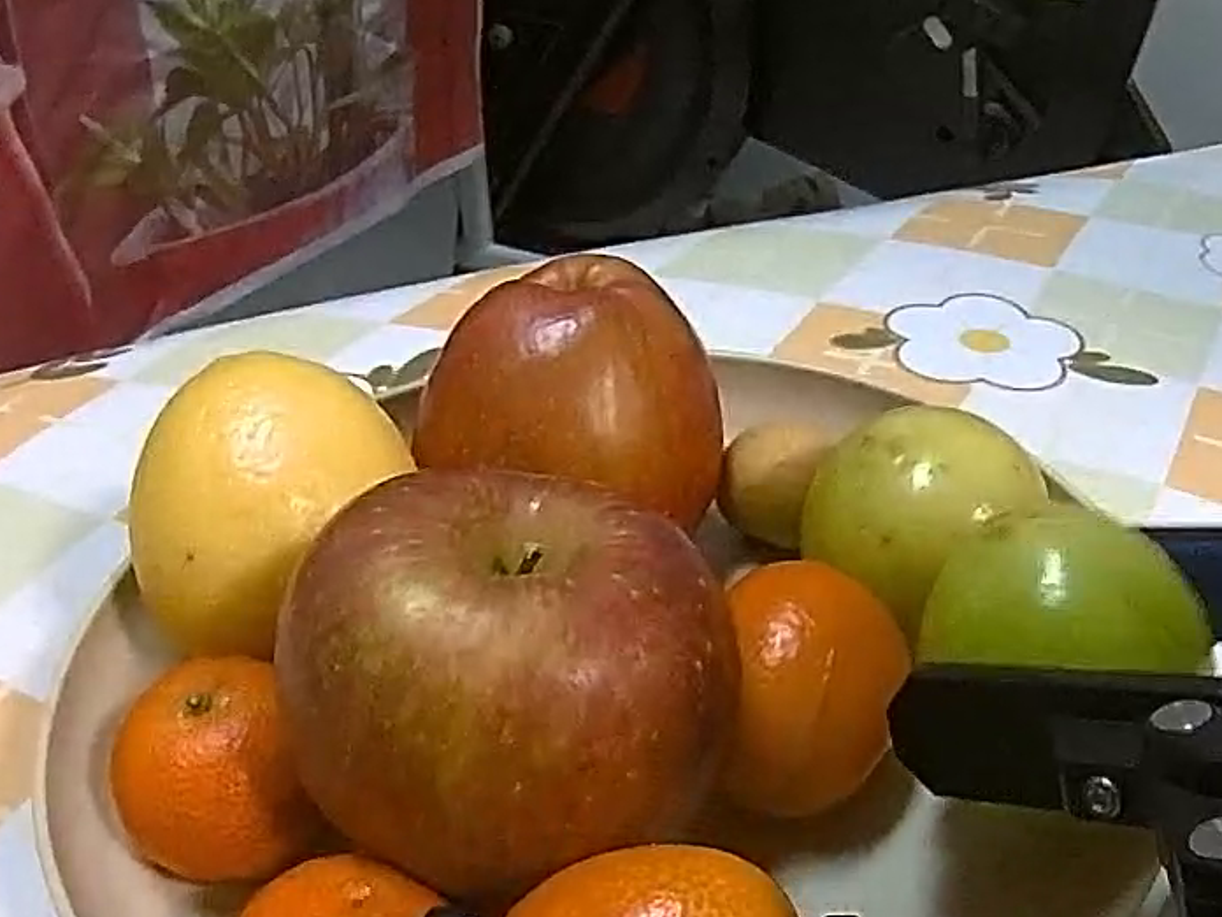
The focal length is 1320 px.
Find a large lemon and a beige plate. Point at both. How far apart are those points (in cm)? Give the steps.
Large lemon: at (257, 448), depth ≈ 22.0 cm
Beige plate: at (1008, 900), depth ≈ 20.0 cm
Gap in the image plane ≈ 14.5 cm
Depth gap = 22.0 - 20.0 = 2.0 cm
Straight-line distance = √(gap in the image plane² + depth gap²) = √(14.5² + 2.0²) = 14.6 cm
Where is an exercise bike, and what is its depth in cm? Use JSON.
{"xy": [638, 36], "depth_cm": 118.6}
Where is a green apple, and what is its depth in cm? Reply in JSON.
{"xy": [1077, 591], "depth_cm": 17.4}
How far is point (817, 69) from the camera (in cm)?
115.2
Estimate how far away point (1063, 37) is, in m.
0.98
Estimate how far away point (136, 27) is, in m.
0.85
